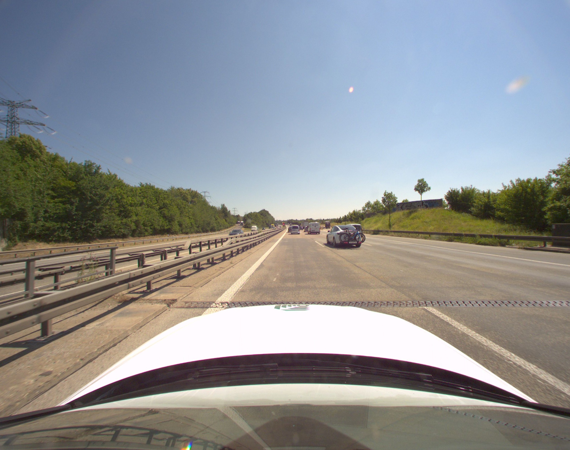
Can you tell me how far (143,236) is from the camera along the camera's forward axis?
4252 centimetres

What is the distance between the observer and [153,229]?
46.3m

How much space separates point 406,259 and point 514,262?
371cm

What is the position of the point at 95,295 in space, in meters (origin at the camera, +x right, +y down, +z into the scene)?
(-2.88, 1.06, 3.18)

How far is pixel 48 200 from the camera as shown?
84.1ft

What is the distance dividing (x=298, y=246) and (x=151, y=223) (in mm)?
41274

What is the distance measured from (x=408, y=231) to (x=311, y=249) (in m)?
19.1

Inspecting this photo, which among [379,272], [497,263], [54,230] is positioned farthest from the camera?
[54,230]

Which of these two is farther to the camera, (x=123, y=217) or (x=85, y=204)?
(x=123, y=217)

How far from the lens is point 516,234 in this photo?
52.0ft

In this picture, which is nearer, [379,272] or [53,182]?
[379,272]

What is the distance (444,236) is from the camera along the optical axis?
2027 cm

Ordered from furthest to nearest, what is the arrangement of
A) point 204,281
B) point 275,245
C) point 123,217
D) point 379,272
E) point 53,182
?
point 123,217 → point 53,182 → point 275,245 → point 379,272 → point 204,281

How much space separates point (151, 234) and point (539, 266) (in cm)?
5431

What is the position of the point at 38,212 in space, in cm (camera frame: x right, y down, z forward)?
(-2787, -119, 2369)

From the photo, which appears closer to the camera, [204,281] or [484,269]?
[204,281]

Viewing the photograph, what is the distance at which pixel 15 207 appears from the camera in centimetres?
2075

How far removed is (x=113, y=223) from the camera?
3266 cm

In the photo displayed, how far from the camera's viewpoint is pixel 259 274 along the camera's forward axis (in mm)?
6816

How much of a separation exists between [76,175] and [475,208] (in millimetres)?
57010

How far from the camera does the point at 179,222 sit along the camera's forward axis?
196ft

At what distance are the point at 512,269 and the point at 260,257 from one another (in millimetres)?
9400

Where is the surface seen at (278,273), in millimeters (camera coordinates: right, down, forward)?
(-349, 1578, 6901)
